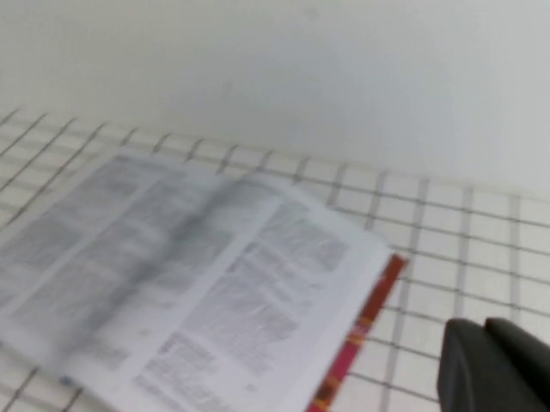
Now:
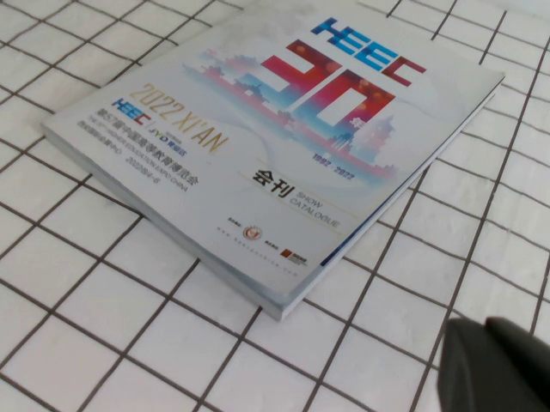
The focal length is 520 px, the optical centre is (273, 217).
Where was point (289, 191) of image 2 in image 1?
out of view
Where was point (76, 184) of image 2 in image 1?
out of view
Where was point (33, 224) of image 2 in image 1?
out of view
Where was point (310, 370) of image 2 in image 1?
out of view
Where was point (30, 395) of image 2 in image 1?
out of view
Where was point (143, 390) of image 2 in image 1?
out of view
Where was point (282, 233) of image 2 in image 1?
out of view
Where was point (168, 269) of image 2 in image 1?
out of view
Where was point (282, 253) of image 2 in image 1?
out of view
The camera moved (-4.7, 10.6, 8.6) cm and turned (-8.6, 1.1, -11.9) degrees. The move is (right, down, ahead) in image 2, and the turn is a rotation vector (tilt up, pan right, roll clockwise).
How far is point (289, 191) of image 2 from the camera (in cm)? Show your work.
Same point in image 1: out of view, so can't triangulate
Estimated depth ≈ 33.3 cm
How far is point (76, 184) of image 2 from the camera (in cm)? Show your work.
Same point in image 1: out of view, so can't triangulate
Estimated depth ≈ 33.5 cm
